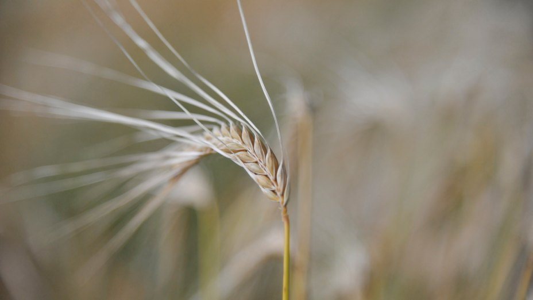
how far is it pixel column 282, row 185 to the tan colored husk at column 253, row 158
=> ~1.9cm
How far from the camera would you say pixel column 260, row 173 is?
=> ~26.2cm
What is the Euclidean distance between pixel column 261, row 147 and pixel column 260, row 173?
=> ~1.4cm
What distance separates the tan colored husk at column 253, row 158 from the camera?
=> ~26.1cm
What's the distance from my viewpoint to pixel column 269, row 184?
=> ~25.9cm
